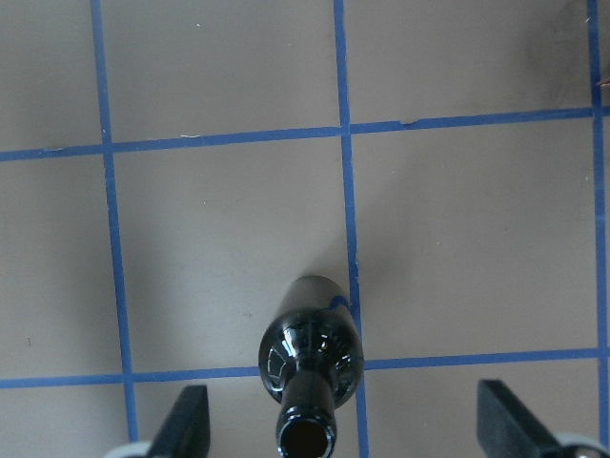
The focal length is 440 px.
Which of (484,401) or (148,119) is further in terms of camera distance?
(148,119)

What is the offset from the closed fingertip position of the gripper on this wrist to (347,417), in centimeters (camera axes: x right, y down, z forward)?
(2.7, 13.6, 29.2)

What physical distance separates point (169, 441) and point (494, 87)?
0.425m

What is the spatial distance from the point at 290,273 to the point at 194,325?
0.113 meters

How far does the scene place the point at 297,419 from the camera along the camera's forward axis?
0.203 meters

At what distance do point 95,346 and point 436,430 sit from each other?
0.361 meters

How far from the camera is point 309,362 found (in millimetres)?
271

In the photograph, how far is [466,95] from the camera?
428 mm

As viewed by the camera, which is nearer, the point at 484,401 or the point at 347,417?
the point at 484,401

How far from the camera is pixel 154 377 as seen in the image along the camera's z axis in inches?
17.97

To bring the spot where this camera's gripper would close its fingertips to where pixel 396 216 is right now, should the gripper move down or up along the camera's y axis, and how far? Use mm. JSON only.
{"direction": "up", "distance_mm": 70}

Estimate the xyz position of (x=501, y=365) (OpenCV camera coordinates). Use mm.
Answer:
(192, 141, 442)

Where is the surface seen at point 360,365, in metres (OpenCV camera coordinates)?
(0.033, 0.093, 0.293)

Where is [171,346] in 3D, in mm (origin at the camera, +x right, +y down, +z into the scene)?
(-144, 124, 454)

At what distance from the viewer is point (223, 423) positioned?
1.499ft

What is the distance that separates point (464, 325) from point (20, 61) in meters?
0.521

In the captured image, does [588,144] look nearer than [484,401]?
No

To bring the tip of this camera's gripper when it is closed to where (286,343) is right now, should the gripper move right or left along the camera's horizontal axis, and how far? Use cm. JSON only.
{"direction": "left", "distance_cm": 2.6}

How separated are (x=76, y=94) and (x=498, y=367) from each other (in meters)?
0.505

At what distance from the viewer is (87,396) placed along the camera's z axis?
46.1 centimetres

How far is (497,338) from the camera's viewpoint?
0.441 meters

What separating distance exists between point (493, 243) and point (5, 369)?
1.712 feet

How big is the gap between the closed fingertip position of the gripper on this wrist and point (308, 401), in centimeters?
6.4

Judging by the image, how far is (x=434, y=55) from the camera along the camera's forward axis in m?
0.426

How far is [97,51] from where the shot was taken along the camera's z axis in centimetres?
43.8
